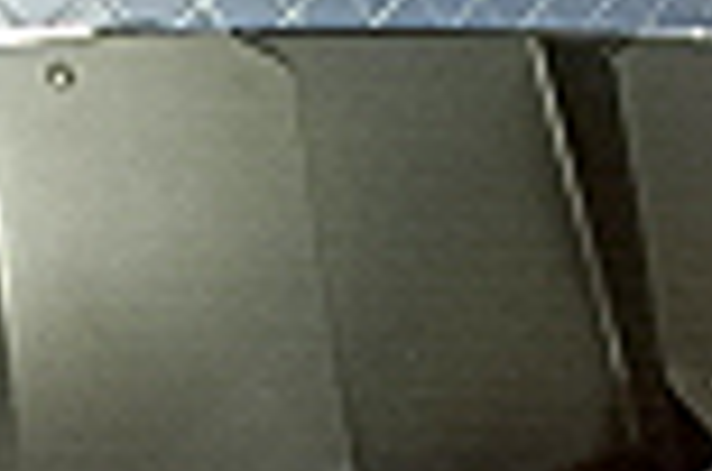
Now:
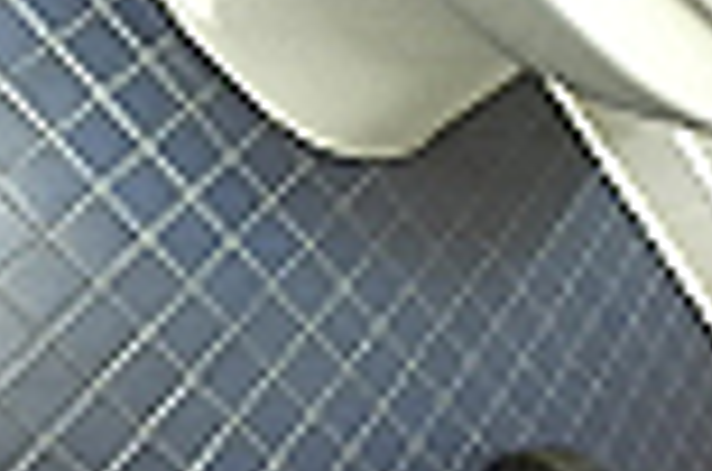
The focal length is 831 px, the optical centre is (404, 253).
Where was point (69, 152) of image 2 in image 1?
out of view
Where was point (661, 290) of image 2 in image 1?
out of view
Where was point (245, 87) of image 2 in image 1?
out of view
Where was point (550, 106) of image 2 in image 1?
out of view
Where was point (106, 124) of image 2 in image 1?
out of view
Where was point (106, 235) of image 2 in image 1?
out of view
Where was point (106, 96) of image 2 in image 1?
out of view
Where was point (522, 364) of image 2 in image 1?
out of view
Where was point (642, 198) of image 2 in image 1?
out of view
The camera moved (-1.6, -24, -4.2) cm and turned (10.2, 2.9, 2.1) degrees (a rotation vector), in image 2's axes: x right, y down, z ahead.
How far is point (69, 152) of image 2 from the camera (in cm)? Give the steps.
Same point in image 1: out of view, so can't triangulate
Depth ≈ 62.9 cm
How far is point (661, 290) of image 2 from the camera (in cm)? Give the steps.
Same point in image 1: out of view, so can't triangulate
Depth ≈ 101.9 cm
